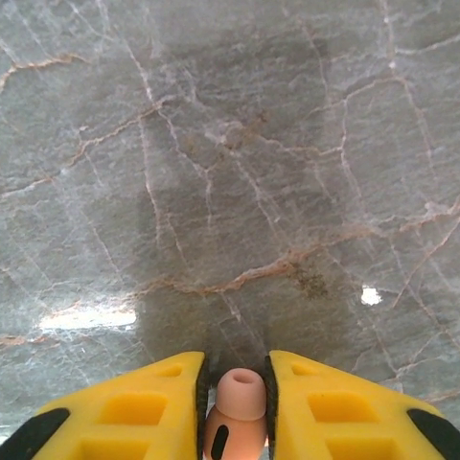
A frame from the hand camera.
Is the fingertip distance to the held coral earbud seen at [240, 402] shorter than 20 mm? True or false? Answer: true
